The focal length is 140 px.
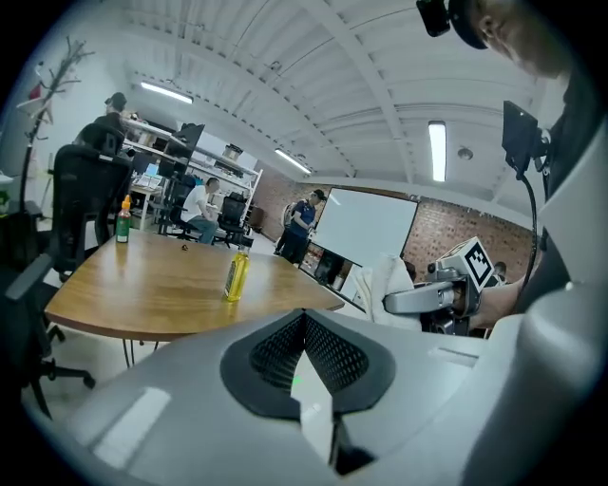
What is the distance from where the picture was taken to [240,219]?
3.071 m

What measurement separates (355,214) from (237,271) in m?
1.534

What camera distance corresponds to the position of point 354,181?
3590 millimetres

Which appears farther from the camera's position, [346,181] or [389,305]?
[346,181]

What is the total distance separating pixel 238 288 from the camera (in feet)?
1.311

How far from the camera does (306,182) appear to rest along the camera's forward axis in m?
4.857

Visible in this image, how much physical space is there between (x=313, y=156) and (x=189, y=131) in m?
3.115

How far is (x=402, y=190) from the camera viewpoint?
2724 mm

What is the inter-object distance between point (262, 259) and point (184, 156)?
1575 millimetres

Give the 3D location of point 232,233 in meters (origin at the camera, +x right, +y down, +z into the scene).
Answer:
(-1.724, -0.168, 3.216)

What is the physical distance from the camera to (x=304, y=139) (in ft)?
9.595

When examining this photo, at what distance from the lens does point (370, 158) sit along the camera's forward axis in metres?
2.756

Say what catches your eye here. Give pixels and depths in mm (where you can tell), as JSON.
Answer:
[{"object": "cloth", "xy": [391, 280], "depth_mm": 180}, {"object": "tabletop", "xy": [143, 286]}, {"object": "yellow bottle", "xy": [235, 276], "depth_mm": 384}]

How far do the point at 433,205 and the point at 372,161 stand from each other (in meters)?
1.607

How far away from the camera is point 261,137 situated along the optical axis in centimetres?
320.8

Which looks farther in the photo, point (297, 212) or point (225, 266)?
point (297, 212)

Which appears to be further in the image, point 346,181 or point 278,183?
point 278,183

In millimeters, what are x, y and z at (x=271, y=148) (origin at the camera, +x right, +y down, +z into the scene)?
(-921, -2580, 3535)
